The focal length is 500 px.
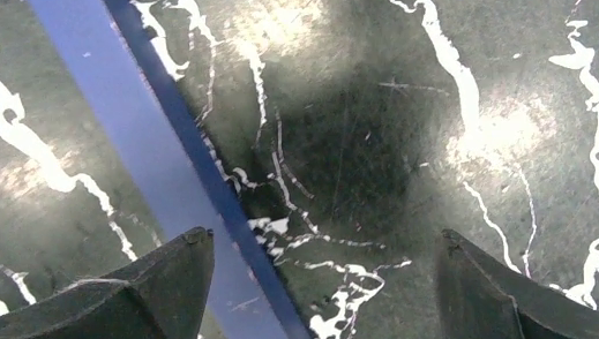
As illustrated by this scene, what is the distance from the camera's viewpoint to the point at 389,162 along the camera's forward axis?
0.567 feet

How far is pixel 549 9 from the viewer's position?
0.499ft

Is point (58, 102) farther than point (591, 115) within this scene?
Yes

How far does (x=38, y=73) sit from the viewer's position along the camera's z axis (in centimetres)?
17.8

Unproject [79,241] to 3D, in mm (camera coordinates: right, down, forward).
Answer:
(-83, 28, 196)

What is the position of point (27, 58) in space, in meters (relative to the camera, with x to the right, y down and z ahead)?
(-0.091, -0.037, 0.177)

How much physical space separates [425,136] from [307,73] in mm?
45

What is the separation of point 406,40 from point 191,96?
0.075 m

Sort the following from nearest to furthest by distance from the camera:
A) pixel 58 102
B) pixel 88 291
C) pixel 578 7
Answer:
pixel 88 291
pixel 578 7
pixel 58 102

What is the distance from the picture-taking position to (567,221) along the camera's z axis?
0.171 m

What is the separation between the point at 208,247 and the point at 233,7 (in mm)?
76

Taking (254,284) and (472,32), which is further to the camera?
(254,284)

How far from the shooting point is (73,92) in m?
0.179

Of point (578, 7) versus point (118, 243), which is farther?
point (118, 243)

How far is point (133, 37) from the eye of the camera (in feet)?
0.547

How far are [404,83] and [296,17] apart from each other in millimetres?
41

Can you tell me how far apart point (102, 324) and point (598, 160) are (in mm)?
160

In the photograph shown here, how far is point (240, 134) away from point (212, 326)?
0.080 m

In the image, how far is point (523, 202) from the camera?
0.562 feet

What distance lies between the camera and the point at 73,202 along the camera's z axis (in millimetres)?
192

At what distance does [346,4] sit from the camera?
0.159 metres

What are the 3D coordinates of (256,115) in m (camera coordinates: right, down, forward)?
(-0.014, -0.018, 0.174)

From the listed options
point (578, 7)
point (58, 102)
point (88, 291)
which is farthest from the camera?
point (58, 102)
